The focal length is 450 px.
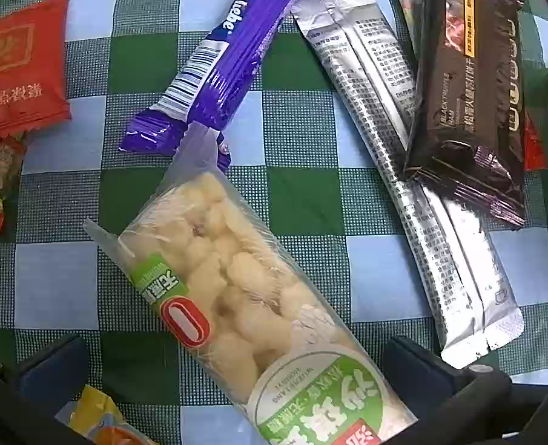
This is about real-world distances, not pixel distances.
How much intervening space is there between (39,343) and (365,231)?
0.397ft

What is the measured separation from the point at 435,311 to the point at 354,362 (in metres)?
0.05

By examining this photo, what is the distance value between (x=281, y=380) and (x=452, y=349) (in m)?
0.07

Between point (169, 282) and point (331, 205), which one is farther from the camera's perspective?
point (331, 205)

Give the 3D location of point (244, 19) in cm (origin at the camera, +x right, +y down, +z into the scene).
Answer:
(-0.9, -7.2, 14.8)

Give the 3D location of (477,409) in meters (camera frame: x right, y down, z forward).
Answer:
(0.041, 0.036, 0.077)

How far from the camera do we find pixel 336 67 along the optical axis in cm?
16.7

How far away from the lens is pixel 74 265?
0.14 metres

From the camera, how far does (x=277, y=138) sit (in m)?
0.16

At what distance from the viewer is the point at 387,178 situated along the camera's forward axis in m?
0.16

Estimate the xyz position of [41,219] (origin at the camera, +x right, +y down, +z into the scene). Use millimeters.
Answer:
(-83, -1, 145)

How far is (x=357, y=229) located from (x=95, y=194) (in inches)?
3.67

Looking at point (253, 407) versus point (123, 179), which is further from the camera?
point (123, 179)

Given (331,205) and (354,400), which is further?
(331,205)

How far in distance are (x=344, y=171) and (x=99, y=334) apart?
0.339 ft

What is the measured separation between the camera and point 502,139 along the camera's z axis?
14.7 cm

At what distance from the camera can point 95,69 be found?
6.26 inches

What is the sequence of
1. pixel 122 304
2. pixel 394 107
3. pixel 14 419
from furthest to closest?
pixel 394 107, pixel 122 304, pixel 14 419

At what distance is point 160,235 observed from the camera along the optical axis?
0.12 meters

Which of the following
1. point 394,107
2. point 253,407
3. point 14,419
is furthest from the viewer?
point 394,107

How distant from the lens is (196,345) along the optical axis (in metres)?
0.12

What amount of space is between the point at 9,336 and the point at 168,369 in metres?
0.06

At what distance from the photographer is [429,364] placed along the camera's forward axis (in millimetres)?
110
